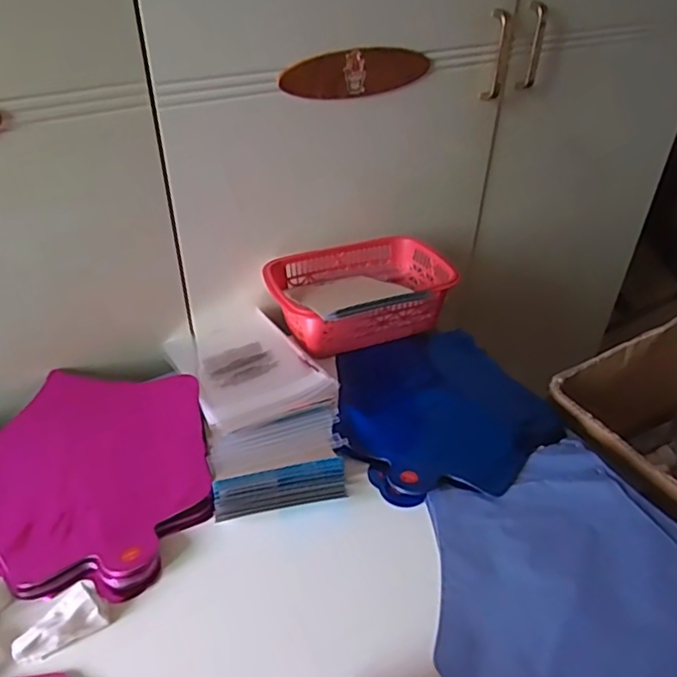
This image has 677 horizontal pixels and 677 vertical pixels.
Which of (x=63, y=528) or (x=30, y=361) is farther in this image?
(x=30, y=361)

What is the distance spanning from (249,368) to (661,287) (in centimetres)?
135.9

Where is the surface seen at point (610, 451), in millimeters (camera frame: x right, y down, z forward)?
(292, 122, 623)

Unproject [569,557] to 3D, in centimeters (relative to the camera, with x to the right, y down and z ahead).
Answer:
(19.1, 18.1, 47.7)

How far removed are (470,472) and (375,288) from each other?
26.0 cm

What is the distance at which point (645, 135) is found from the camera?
3.647ft

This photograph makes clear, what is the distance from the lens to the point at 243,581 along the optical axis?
0.464m

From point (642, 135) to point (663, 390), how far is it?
49.0 centimetres

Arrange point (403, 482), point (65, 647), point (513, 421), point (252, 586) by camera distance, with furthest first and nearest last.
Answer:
point (513, 421) > point (403, 482) > point (252, 586) > point (65, 647)

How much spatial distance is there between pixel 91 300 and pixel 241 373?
21.6 cm

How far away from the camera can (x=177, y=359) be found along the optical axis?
0.706 metres

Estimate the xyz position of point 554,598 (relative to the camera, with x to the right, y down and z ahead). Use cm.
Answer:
(16.6, 19.9, 44.4)

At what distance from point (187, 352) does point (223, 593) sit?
0.334 meters

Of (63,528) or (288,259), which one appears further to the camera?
(288,259)

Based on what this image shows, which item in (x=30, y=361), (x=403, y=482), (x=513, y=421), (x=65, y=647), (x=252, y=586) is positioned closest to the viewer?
(x=65, y=647)

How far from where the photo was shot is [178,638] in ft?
1.392

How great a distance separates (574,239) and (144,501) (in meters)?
1.110

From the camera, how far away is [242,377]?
62.7 centimetres

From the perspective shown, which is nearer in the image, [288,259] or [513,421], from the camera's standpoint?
[513,421]

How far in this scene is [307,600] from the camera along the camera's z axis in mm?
459

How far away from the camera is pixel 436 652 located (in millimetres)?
404

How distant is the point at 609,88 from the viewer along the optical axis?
1.114m

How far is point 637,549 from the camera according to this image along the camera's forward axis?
0.487 metres
